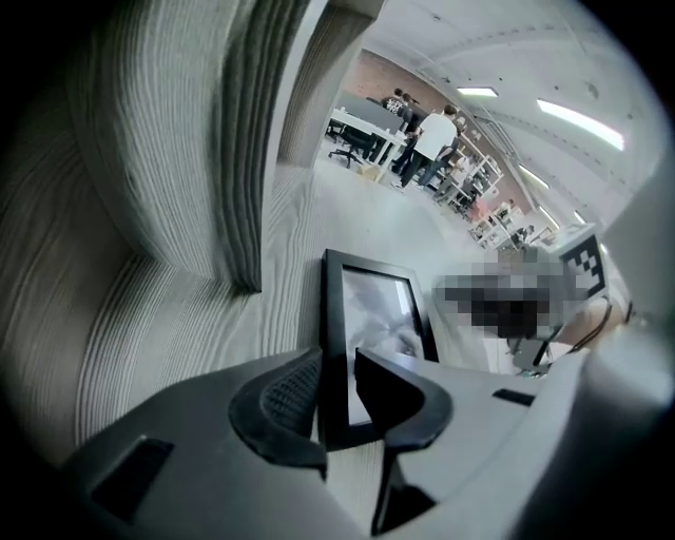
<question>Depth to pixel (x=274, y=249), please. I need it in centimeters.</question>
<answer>It's 14.0 cm away.</answer>
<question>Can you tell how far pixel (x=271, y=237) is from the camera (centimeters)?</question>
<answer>It's about 14.5 cm away.</answer>
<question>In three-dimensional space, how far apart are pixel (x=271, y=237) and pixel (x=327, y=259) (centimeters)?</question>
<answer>Best guess: 5.9 cm.</answer>
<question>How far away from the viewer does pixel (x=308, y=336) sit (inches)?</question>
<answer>Estimated at 4.3 in.</answer>
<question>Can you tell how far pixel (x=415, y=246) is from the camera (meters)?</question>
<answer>0.242 m.</answer>
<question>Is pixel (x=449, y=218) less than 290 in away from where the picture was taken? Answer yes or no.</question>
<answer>Yes</answer>
